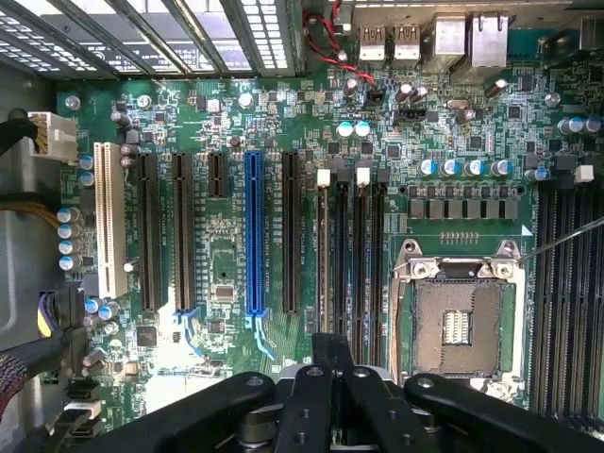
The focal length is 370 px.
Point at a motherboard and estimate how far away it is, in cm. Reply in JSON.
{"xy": [262, 212], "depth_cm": 21.0}
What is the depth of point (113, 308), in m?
0.217
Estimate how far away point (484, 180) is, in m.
0.208
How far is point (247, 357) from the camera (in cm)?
22.0
